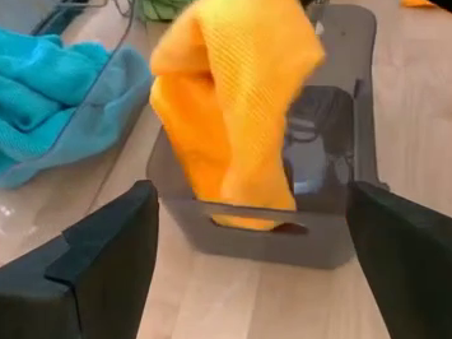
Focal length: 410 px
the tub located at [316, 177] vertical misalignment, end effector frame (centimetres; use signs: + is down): 8.6
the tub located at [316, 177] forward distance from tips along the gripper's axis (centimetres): 19.8
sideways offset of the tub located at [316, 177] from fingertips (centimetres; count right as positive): 6.8
